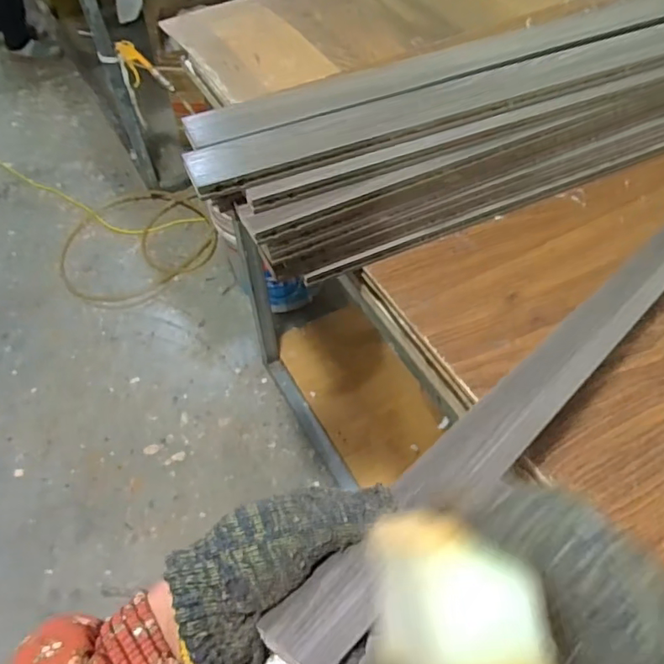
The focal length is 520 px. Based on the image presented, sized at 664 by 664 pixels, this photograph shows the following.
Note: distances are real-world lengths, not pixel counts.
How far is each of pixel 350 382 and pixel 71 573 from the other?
2.647 ft

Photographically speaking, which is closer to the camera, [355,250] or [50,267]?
[355,250]

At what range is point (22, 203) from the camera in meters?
2.08

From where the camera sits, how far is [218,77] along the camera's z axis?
793mm

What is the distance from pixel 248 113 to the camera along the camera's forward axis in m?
0.51

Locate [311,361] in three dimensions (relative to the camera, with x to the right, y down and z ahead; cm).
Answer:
(-5.8, 8.4, 147.3)

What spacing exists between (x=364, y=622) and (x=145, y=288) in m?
1.70

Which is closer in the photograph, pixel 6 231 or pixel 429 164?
pixel 429 164

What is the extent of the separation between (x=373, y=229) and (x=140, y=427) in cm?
114.6

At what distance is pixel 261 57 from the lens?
0.81m

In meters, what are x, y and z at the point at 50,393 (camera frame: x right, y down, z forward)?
(-0.836, 0.184, 1.558)

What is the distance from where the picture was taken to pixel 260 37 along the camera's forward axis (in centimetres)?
84.2

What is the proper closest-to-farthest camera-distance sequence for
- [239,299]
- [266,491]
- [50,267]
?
[266,491] < [239,299] < [50,267]

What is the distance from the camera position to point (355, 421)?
135.1 cm

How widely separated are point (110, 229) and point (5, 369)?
63.3 cm

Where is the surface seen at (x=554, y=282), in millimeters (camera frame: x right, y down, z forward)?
(226, -50, 532)

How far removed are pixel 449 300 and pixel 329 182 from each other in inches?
6.43

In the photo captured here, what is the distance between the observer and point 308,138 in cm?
48.0

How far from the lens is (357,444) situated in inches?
51.59

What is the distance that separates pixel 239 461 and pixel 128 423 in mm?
344

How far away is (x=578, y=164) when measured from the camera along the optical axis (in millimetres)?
601

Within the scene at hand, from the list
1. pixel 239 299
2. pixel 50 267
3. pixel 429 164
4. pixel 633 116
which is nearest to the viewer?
pixel 429 164

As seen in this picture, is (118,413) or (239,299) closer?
(118,413)
